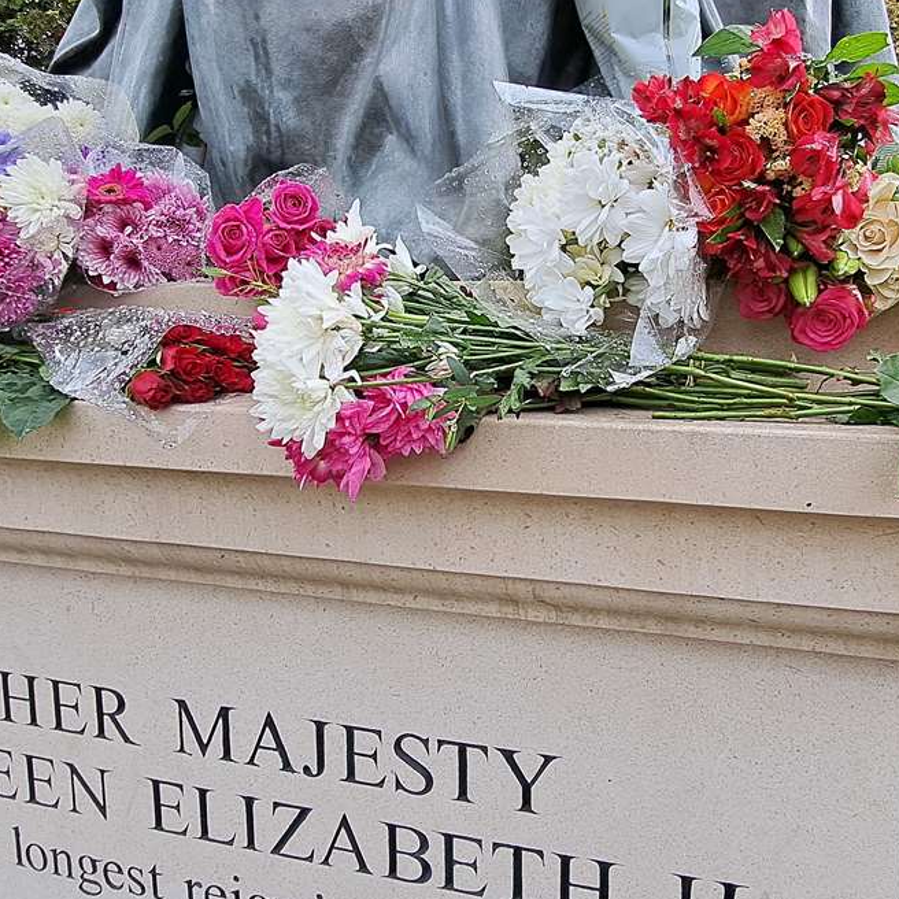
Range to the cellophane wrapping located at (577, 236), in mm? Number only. 947
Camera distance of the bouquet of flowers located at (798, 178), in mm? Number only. 920
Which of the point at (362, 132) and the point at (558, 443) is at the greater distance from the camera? point at (362, 132)
